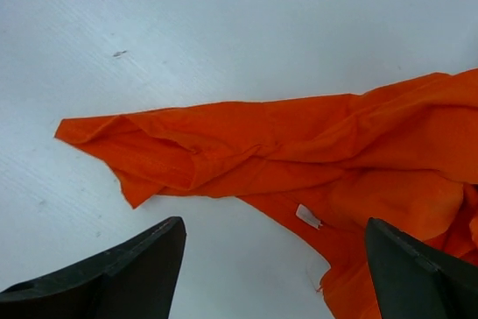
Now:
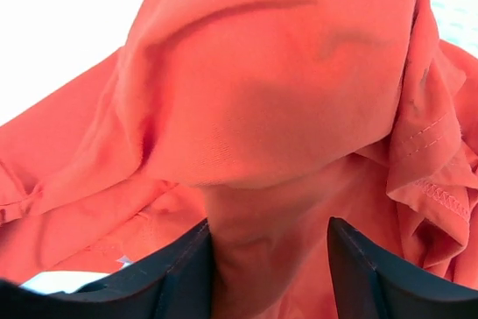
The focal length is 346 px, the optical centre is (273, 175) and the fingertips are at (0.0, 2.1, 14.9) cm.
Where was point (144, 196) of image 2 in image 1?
[330, 177]
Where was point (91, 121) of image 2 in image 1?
[335, 123]
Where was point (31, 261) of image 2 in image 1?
[242, 185]
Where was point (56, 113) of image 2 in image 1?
[304, 110]
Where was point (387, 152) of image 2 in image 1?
out of view
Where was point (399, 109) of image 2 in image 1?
out of view
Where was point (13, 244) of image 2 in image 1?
[243, 170]
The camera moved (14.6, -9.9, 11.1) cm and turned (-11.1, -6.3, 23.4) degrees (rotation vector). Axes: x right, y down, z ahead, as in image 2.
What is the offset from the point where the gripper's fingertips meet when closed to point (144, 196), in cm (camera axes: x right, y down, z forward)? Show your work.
In image 1: (330, 177)
Lens distortion: small
Corrected for the turn = (330, 177) rotated by (11.1, 6.3, -23.4) degrees = (353, 78)
Shift in x = 353 − 144 = 209 px
Pixels from centre = 353 − 273 = 80 px
Depth = (focal length × move right − pixels from centre × move ahead) / shift = (346 × 14.6 − 80 × 11.1) / 209 = (5051.6 − 888) / 209 = 4163.6 / 209 = 19.9 cm
Right of the camera = (x − centre x) × depth / focal length = (144 − 273) × 19.9 / 346 = -7.4 cm
Down from the camera = (y − centre y) × depth / focal length = (196 − 175) × 19.9 / 346 = 1.2 cm
Offset = (right, down, depth) − fingertips = (-7.4, 1.2, 19.9) − (0.0, 2.1, 14.9) = (-7.4, -0.9, 5.0) cm
Between the fingers? no
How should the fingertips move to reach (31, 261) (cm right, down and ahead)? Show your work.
In image 1: (242, 185)
Lens distortion: small
Corrected for the turn = (242, 185) rotated by (11.1, 6.3, -23.4) degrees = (272, 123)
Shift in x = 272 − 31 = 241 px
Pixels from centre = 272 − 273 = -1 px
Depth = (focal length × move right − pixels from centre × move ahead) / shift = (346 × 14.6 − (-1) × 11.1) / 241 = (5051.6 − (-11.1)) / 241 = 5062.7 / 241 = 21.0 cm
Right of the camera ≈ -14.9 cm
Down from the camera ≈ 5.3 cm
Offset = (right, down, depth) − fingertips = (-14.9, 5.3, 21.0) − (0.0, 2.1, 14.9) = (-14.9, 3.2, 6.1) cm
Between the fingers? no
